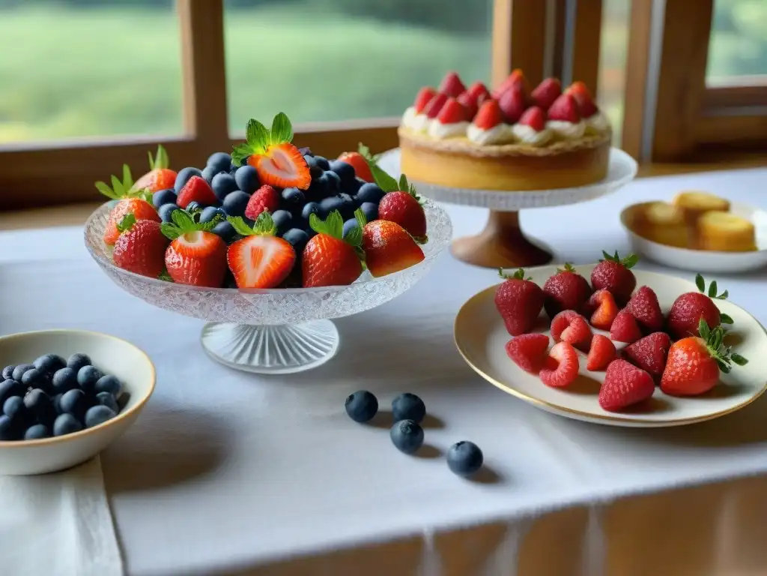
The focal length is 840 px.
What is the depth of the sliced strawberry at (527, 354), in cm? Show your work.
Opposite edges: (505, 348), (548, 348)
Physical size: about 4.3 cm
Size in the image = 548 - 505 = 43 px
Depth = focal length * physical size / size in the image = 840 * 4.3 / 43 = 84.0 cm
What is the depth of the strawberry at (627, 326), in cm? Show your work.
Opposite edges: (625, 309), (625, 344)
Physical size: about 3.5 cm
Size in the image = 344 - 309 = 35 px
Depth = focal length * physical size / size in the image = 840 * 3.5 / 35 = 84.0 cm
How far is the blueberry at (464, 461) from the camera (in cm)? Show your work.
Opposite edges: (446, 459), (483, 459)
Physical size: about 3.1 cm
Size in the image = 483 - 446 = 37 px
Depth = focal length * physical size / size in the image = 840 * 3.1 / 37 = 70.4 cm
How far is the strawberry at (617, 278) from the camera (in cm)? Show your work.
Opposite edges: (617, 252), (617, 305)
Physical size: about 5.9 cm
Size in the image = 305 - 252 = 53 px
Depth = focal length * physical size / size in the image = 840 * 5.9 / 53 = 93.5 cm
